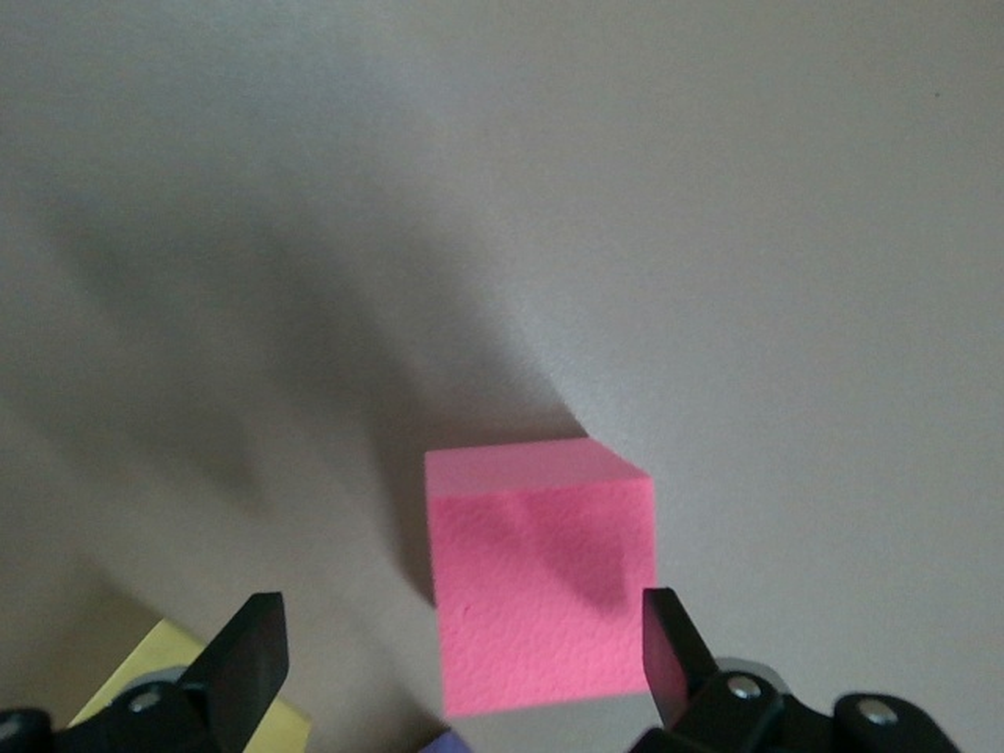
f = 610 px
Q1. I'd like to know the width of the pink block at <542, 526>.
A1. That'd be about 0.058 metres.

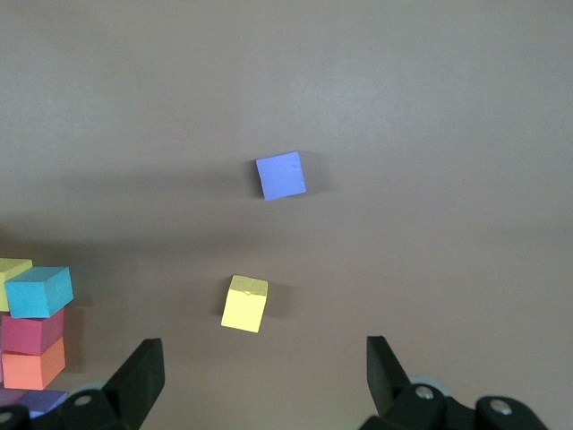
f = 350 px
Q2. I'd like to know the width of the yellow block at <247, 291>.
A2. That'd be about 0.057 metres.

